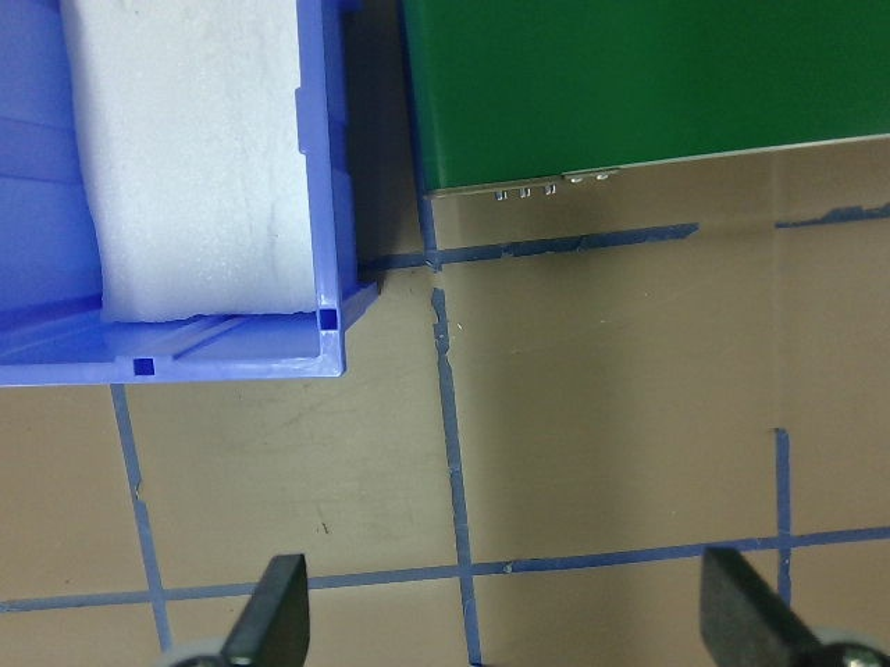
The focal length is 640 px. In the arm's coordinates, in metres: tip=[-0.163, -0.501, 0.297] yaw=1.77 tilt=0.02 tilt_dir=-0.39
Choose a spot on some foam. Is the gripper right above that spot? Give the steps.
Foam: pixel (192, 166)
Spot straight below the gripper: (474, 362)
Gap right in the image ≈ -0.174 m
Gap up in the image ≈ 0.135 m
Image right, in the arm's axes = (cos(yaw), sin(yaw)) = (cos(1.77), sin(1.77)) = (-0.198, 0.980)
Image up, in the arm's axes = (-sin(yaw), cos(yaw)) = (-0.980, -0.198)
Move = gap right * image right + gap up * image up = -0.174 * (-0.198, 0.980) + 0.135 * (-0.980, -0.198) = (-0.098, -0.197) m
Target = tip + move = (-0.163, -0.501) + (-0.098, -0.197) = (-0.261, -0.698) m
Distance to move = sqrt((-0.098)^2 + (-0.197)^2) = 0.220 m
Lined up (within 0.02 m)? 0.220 >= 0.02, so no
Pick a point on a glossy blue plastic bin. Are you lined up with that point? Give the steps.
Glossy blue plastic bin: pixel (53, 336)
Spot straight below the gripper: (474, 362)
Gap right in the image ≈ -0.244 m
Gap up in the image ≈ 0.035 m
Image right, in the arm's axes = (cos(yaw), sin(yaw)) = (cos(1.77), sin(1.77)) = (-0.198, 0.980)
Image up, in the arm's axes = (-sin(yaw), cos(yaw)) = (-0.980, -0.198)
Move = gap right * image right + gap up * image up = -0.244 * (-0.198, 0.980) + 0.035 * (-0.980, -0.198) = (0.014, -0.246) m
Target = tip + move = (-0.163, -0.501) + (0.014, -0.246) = (-0.149, -0.747) m
Distance to move = sqrt(0.014^2 + (-0.246)^2) = 0.246 m
Lined up (within 0.02 m)? 0.246 >= 0.02, so no
